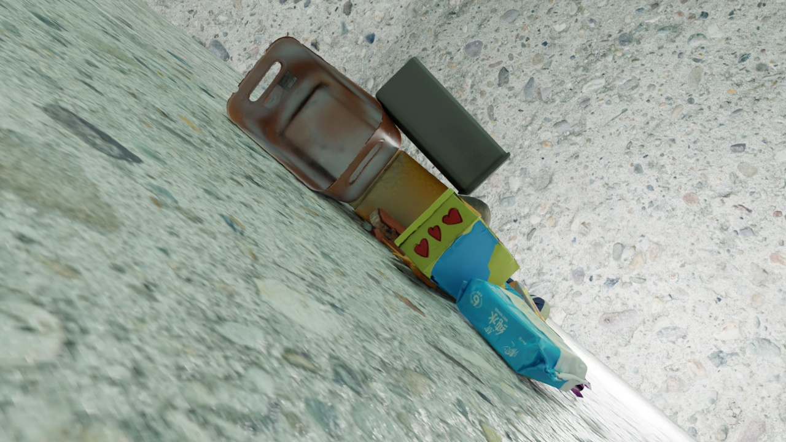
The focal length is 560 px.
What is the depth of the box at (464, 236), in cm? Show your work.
Edges: (427, 208), (502, 285)
True span across the line of sight ≈ 17.0 cm
Span in pixels = √((502 − 427)² + (285 − 208)²) = 107 px
Distance from the camera = focal length × true span ÷ span in pixels = 560 × 17.0 ÷ 107 = 89.0 cm
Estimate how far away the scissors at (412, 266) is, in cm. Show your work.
Edges: (381, 238), (434, 288)
True span across the line of sight ≈ 11.8 cm
Span in pixels = √((434 − 381)² + (288 − 238)²) = 73 px
Distance from the camera = focal length × true span ÷ span in pixels = 560 × 11.8 ÷ 73 = 90.5 cm
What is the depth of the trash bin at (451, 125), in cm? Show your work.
Edges: (390, 77), (487, 178)
True span across the line of sight ≈ 24.1 cm
Span in pixels = √((487 − 390)² + (178 − 77)²) = 140 px
Distance from the camera = focal length × true span ÷ span in pixels = 560 × 24.1 ÷ 140 = 96.4 cm
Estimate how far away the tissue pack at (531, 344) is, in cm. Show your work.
Edges: (469, 280), (580, 396)
True span across the line of sight ≈ 22.9 cm
Span in pixels = √((580 − 469)² + (396 − 280)²) = 161 px
Distance from the camera = focal length × true span ÷ span in pixels = 560 × 22.9 ÷ 161 = 79.7 cm
